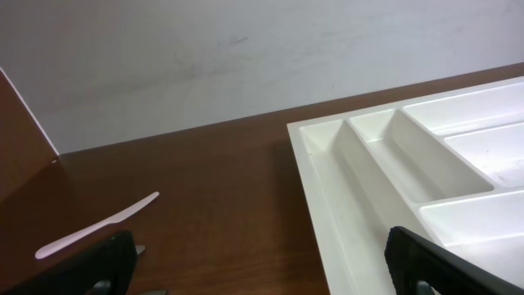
How far is the white plastic five-compartment cutlery tray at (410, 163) laterally from where the fingertips are? (Unit: centimetres) Round it.
=> right: 20 cm
How far ahead of the fingertips is the white plastic five-compartment cutlery tray, measured along the gripper's pointing direction? (Unit: centimetres) Round it.
=> 25 cm
